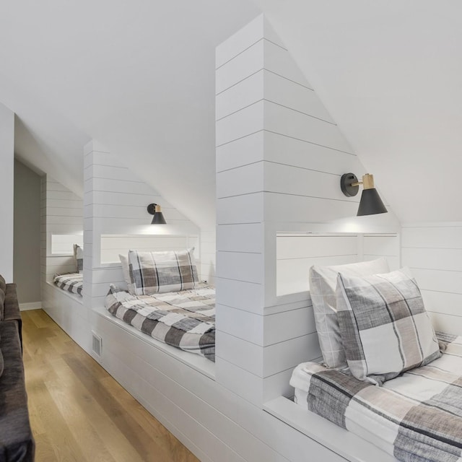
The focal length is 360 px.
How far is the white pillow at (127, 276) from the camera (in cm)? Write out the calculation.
Edge pixels: (122, 255), (132, 294)
True span ~ 35.3 cm
Apparent span = sqrt((132 - 122)**2 + (294 - 255)**2) = 40 px
Distance = focal length * true span / apparent span = 360 * 35.3 / 40 = 317.7 cm
